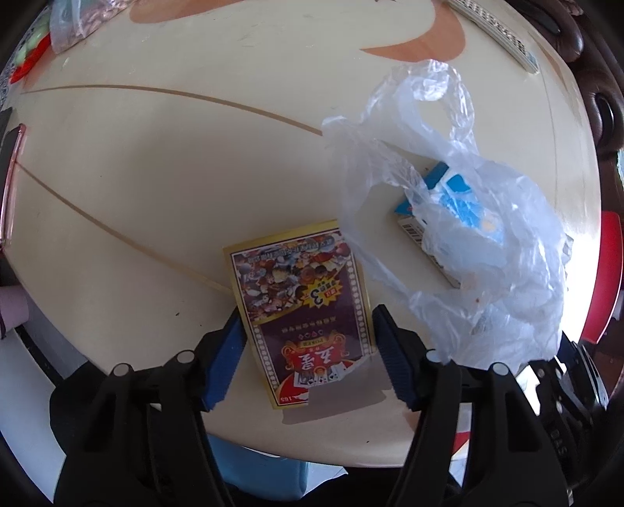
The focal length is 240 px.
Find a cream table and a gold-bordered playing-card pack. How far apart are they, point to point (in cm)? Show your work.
Cream table: at (156, 176), depth ≈ 11.6 cm
Gold-bordered playing-card pack: at (300, 312), depth ≈ 10.3 cm
Gap across the image ≈ 11.3 cm
Depth gap = 11.6 - 10.3 = 1.3 cm
Total distance = √(gap across the image² + depth gap²) = √(11.3² + 1.3²) = 11.4 cm
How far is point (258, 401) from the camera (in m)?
0.127
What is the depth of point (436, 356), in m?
0.072
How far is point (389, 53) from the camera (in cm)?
12.3
